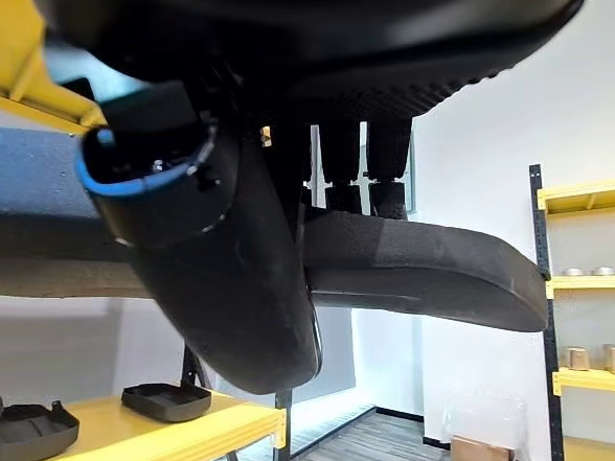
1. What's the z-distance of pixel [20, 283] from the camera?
It's about 4.0 inches away.
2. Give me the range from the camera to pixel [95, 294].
Roughly 4.4 inches from the viewpoint.
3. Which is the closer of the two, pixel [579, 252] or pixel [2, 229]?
Pixel [2, 229].
